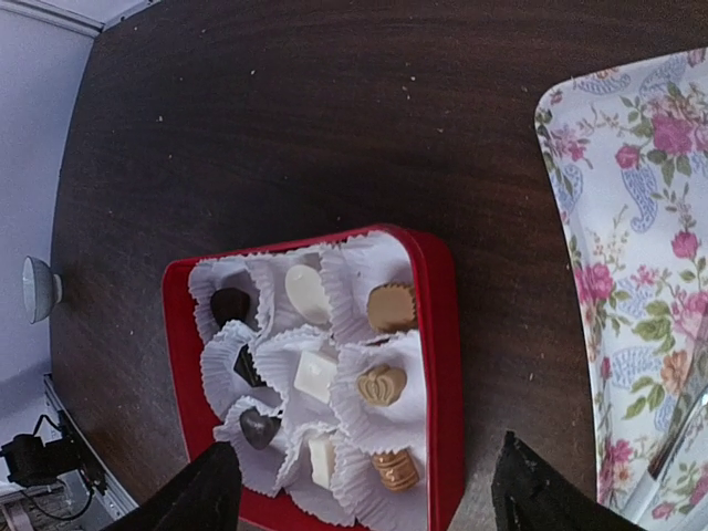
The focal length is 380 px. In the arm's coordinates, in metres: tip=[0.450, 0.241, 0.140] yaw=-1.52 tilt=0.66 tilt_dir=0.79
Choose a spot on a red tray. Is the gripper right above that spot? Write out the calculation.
Red tray: at (277, 513)
Going straight down, the gripper lands at: (440, 394)
Error right in the picture ≈ -0.115 m
Error up in the picture ≈ -0.110 m
Picture right, in the arm's axes = (cos(yaw), sin(yaw)) = (cos(-1.52), sin(-1.52)) = (0.051, -0.999)
Picture up, in the arm's axes = (-sin(yaw), cos(yaw)) = (0.999, 0.051)
Move = error right · picture right + error up · picture up = -0.115 · (0.051, -0.999) + (-0.110) · (0.999, 0.051) = (-0.116, 0.109) m
Goal = tip + move = (0.450, 0.241) + (-0.116, 0.109) = (0.334, 0.350) m
Distance to move = √((-0.116)² + 0.109²) = 0.159 m
Lined up (within 0.02 m)? 0.159 ≥ 0.02, so no
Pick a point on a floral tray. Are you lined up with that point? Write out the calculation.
Floral tray: at (623, 132)
Going straight down, the gripper lands at: (440, 394)
Error right in the picture ≈ 0.095 m
Error up in the picture ≈ 0.122 m
Picture right, in the arm's axes = (cos(yaw), sin(yaw)) = (cos(-1.52), sin(-1.52)) = (0.051, -0.999)
Picture up, in the arm's axes = (-sin(yaw), cos(yaw)) = (0.999, 0.051)
Move = error right · picture right + error up · picture up = 0.095 · (0.051, -0.999) + 0.122 · (0.999, 0.051) = (0.127, -0.089) m
Goal = tip + move = (0.450, 0.241) + (0.127, -0.089) = (0.577, 0.152) m
Distance to move = √(0.127² + (-0.089)²) = 0.155 m
Lined up (within 0.02 m)? 0.155 ≥ 0.02, so no
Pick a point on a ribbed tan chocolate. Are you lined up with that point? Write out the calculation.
Ribbed tan chocolate: at (392, 309)
Going straight down, the gripper lands at: (440, 394)
Error right in the picture ≈ -0.034 m
Error up in the picture ≈ 0.036 m
Picture right, in the arm's axes = (cos(yaw), sin(yaw)) = (cos(-1.52), sin(-1.52)) = (0.051, -0.999)
Picture up, in the arm's axes = (-sin(yaw), cos(yaw)) = (0.999, 0.051)
Move = error right · picture right + error up · picture up = -0.034 · (0.051, -0.999) + 0.036 · (0.999, 0.051) = (0.034, 0.036) m
Goal = tip + move = (0.450, 0.241) + (0.034, 0.036) = (0.484, 0.277) m
Distance to move = √(0.034² + 0.036²) = 0.050 m
Lined up (within 0.02 m)? 0.050 ≥ 0.02, so no
